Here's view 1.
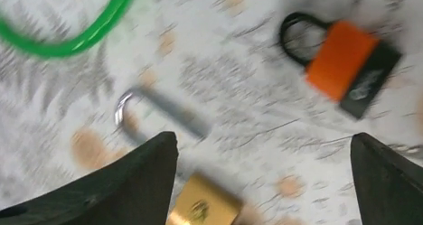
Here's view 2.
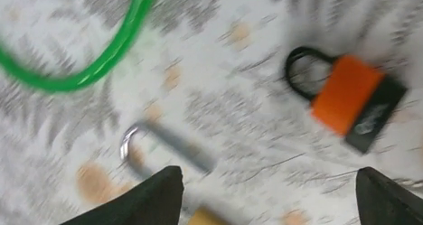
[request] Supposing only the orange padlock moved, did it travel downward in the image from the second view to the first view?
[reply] no
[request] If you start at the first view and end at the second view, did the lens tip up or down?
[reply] up
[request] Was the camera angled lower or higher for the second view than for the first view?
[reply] higher
